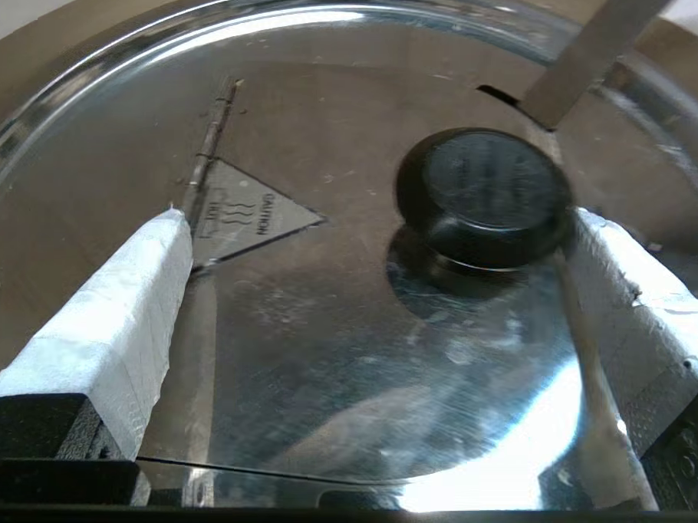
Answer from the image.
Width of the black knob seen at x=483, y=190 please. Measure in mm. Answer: Around 41 millimetres.
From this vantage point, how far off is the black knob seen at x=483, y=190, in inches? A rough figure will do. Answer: Around 5 inches.
